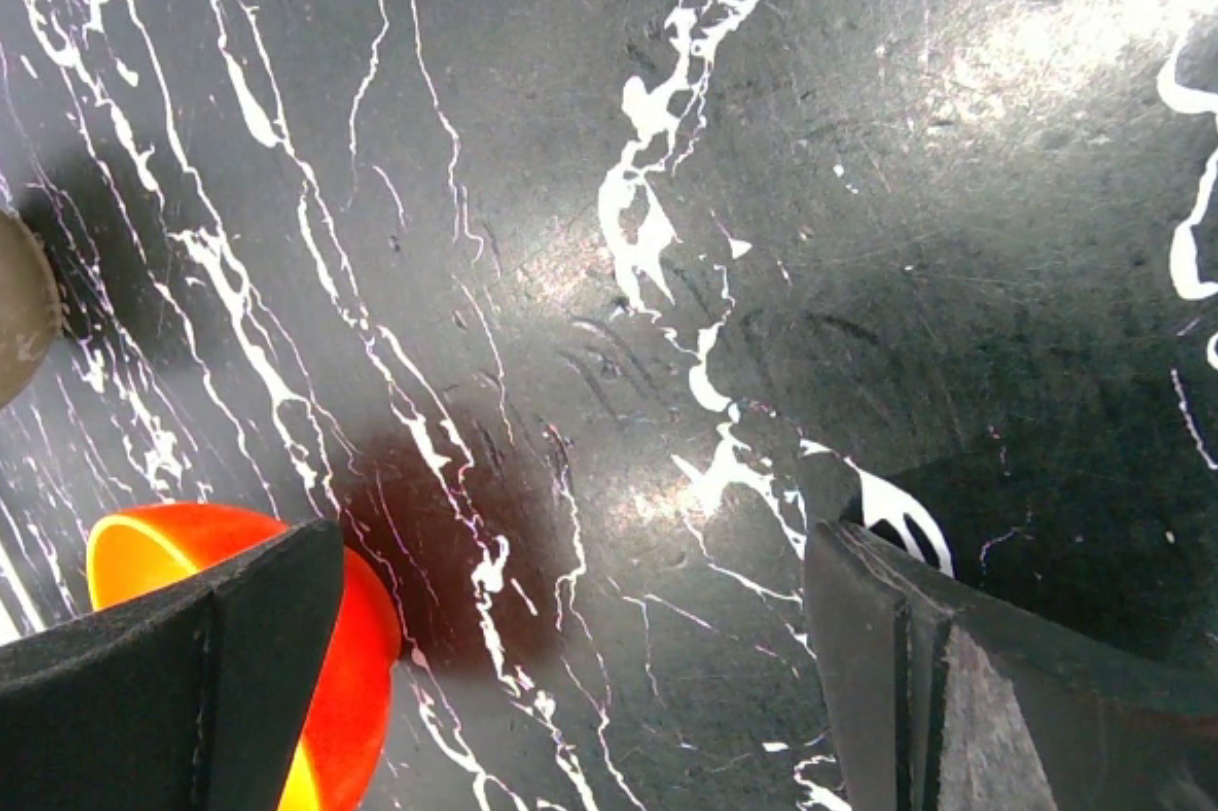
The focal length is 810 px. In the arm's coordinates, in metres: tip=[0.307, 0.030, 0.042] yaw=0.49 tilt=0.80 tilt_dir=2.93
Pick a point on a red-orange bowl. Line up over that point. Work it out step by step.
Red-orange bowl: pixel (330, 785)
Where the gripper would land: (663, 478)
Gap right in the picture ≈ -0.064 m
Gap up in the picture ≈ -0.086 m
Picture right, in the arm's axes = (cos(yaw), sin(yaw)) = (cos(0.49), sin(0.49)) = (0.882, 0.471)
Picture up, in the arm's axes = (-sin(yaw), cos(yaw)) = (-0.471, 0.882)
Move = gap right * picture right + gap up * picture up = -0.064 * (0.882, 0.471) + (-0.086) * (-0.471, 0.882) = (-0.016, -0.106) m
Target = tip + move = (0.307, 0.030) + (-0.016, -0.106) = (0.291, -0.076) m
Distance to move = sqrt((-0.016)^2 + (-0.106)^2) = 0.107 m
Lined up before moving (within 0.02 m)? 0.107 >= 0.02, so no
